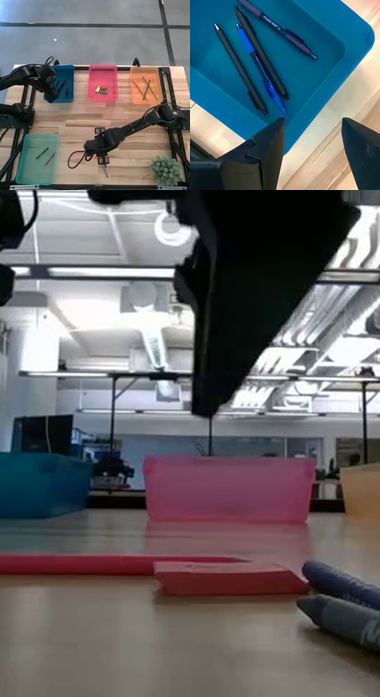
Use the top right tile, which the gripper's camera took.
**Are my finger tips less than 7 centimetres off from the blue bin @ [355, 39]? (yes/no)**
No

